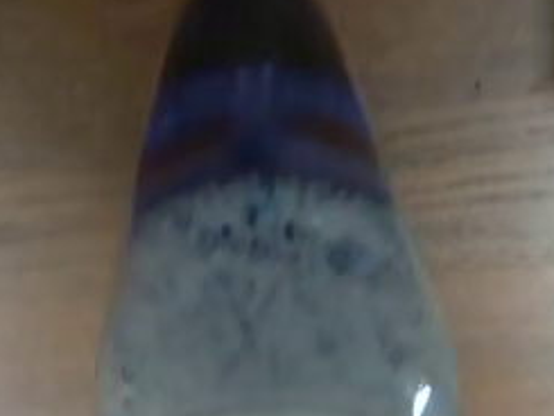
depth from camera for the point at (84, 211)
7.5 in
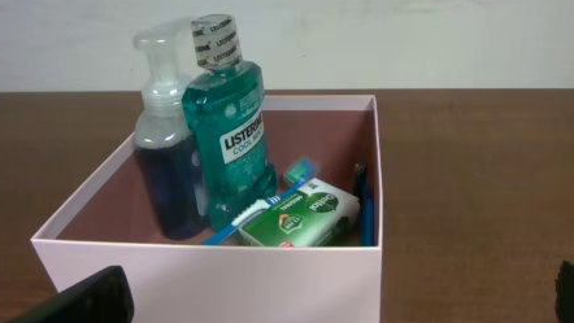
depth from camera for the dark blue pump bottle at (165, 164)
13.0 in
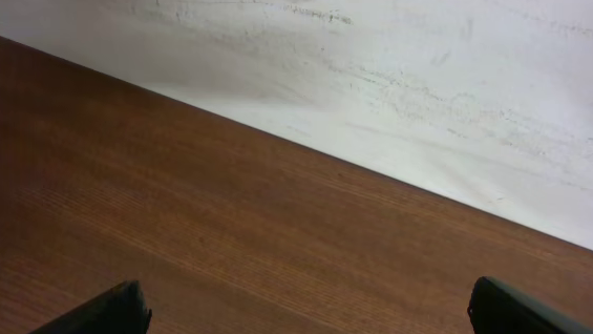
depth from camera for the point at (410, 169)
12.3 in
